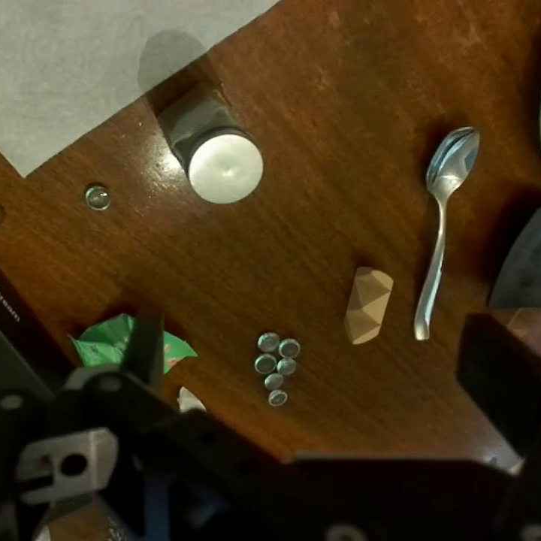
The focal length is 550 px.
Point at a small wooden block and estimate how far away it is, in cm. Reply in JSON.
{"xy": [372, 288], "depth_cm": 47.4}
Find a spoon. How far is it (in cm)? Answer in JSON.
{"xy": [456, 155], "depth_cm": 42.3}
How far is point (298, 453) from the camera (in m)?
0.574
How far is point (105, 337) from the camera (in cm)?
44.4
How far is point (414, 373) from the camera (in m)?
0.557
